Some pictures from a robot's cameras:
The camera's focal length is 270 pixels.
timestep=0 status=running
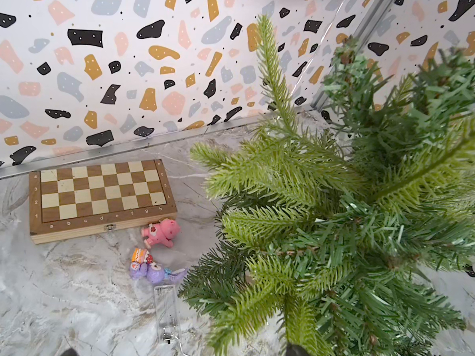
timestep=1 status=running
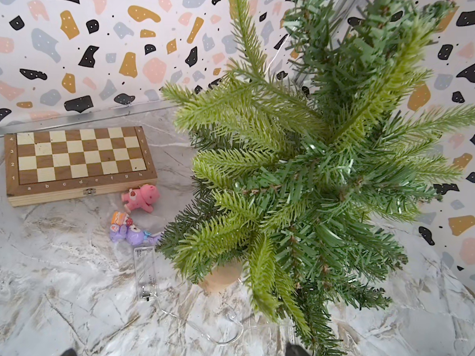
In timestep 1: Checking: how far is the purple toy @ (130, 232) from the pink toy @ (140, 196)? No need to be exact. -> That's roughly 3 inches.
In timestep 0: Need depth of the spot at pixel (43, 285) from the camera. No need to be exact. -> Depth: 13 inches.
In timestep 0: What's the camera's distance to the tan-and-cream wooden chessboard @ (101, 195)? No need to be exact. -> Roughly 17 inches from the viewpoint.
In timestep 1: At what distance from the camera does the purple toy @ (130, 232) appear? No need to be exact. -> Maybe 16 inches.
